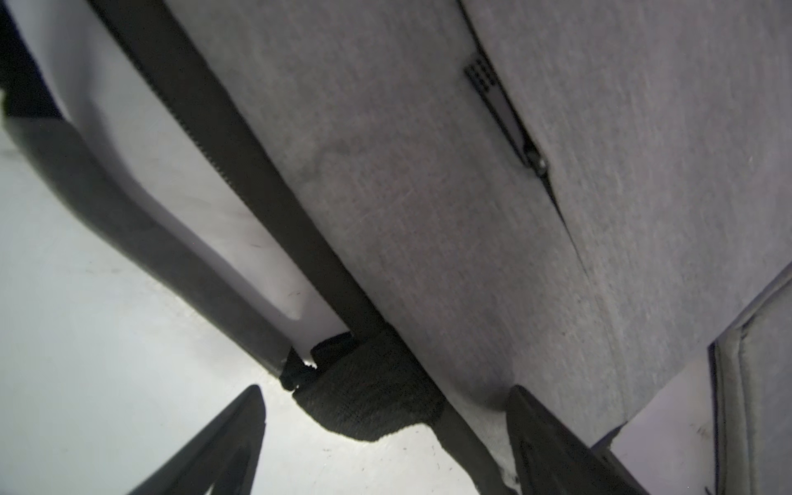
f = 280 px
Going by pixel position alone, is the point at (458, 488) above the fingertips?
No.
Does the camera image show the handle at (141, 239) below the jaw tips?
No.
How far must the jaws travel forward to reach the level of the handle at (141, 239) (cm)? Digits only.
2.8
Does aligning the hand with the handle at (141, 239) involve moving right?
No.
